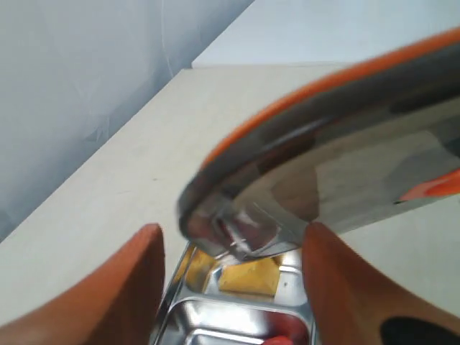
tool-frame planar gripper move to the sausage at column 284, row 334 = Right: 5.2cm, then down: 21.5cm
fingertip aim correction toward the cheese at column 248, row 276 = Right: 1.9cm, then down: 18.9cm
fingers to the sausage at column 284, row 334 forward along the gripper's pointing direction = 16.7cm
depth to the cheese at column 248, row 276 = 39.1cm
